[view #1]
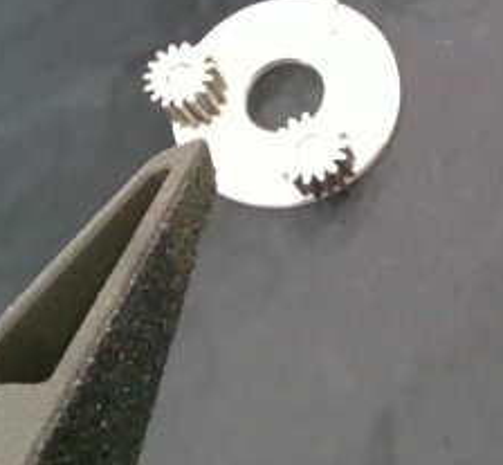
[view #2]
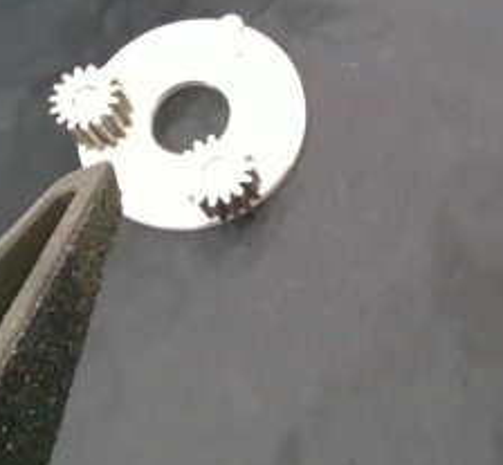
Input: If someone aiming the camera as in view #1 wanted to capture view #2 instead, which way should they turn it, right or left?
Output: right
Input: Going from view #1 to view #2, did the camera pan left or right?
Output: right
